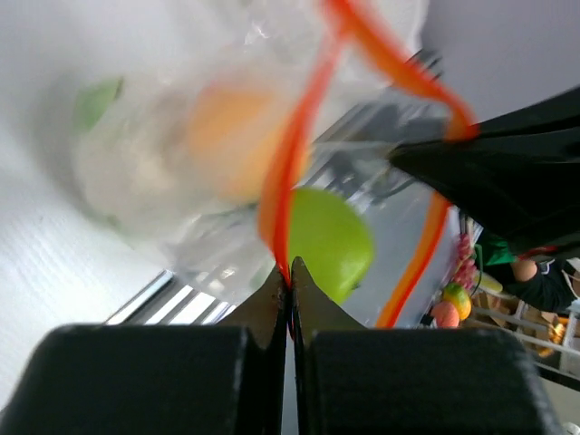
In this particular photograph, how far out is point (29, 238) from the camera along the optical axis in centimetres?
25.6

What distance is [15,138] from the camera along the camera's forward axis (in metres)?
0.243

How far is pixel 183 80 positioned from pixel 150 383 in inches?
13.00

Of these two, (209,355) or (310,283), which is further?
(310,283)

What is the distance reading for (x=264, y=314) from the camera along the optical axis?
0.282 ft

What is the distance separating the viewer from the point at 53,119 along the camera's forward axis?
0.843ft

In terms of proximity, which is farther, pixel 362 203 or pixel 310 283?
pixel 362 203

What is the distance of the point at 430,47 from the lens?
2.342 ft

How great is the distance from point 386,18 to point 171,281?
0.438 meters

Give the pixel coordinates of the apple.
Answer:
(328, 240)

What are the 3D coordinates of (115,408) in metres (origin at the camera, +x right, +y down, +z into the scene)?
(-0.015, 0.016, 0.030)

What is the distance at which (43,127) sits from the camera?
253 mm

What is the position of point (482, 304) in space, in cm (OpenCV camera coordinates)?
(229.1, 105.4, 415.2)

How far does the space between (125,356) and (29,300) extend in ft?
0.960

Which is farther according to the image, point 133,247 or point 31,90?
point 133,247

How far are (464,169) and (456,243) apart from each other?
0.816 metres

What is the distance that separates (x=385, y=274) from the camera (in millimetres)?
657

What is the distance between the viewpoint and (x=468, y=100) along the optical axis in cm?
73.4

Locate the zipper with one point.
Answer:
[290, 181]
